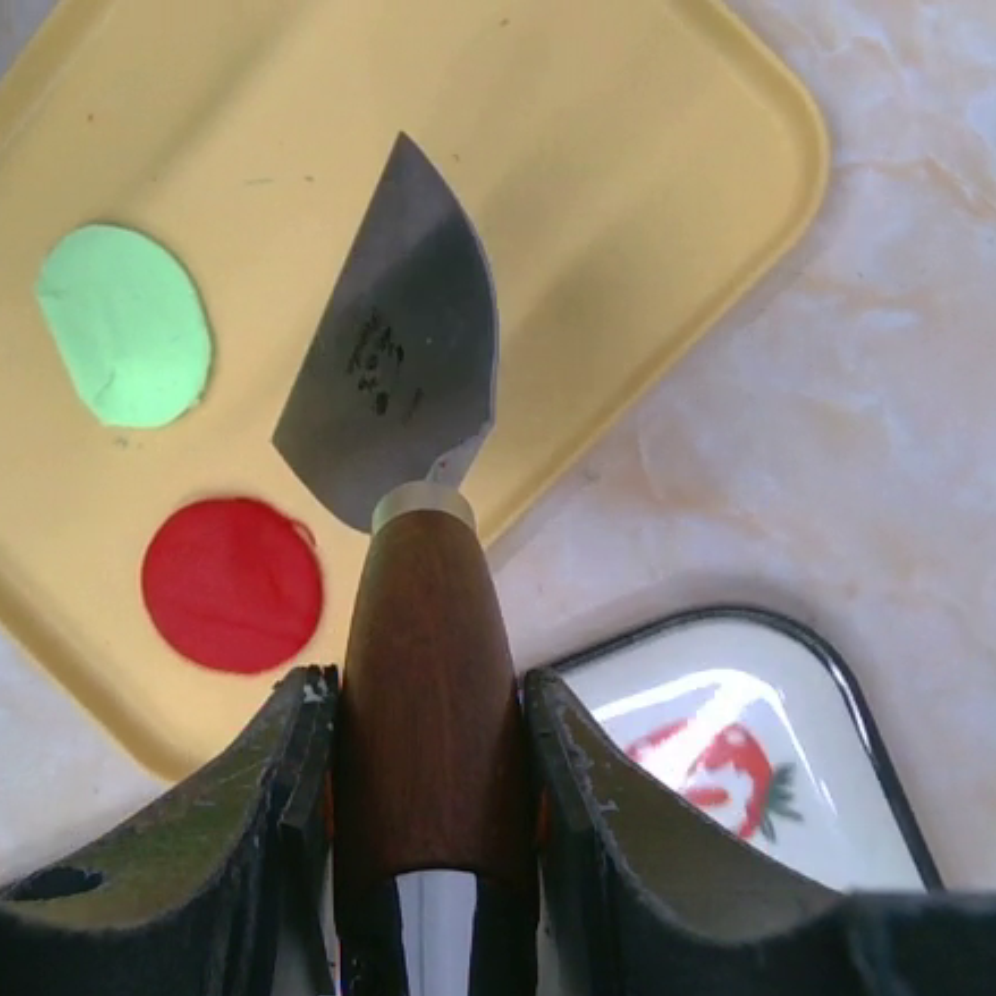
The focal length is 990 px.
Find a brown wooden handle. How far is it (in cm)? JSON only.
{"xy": [429, 747], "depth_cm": 11.2}
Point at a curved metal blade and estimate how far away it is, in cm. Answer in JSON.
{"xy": [384, 425], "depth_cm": 22.8}
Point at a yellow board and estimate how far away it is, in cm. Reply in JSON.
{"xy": [189, 123], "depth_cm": 32.1}
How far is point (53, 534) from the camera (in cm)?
34.9
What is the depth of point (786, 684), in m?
0.321
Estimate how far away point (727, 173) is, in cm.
30.1
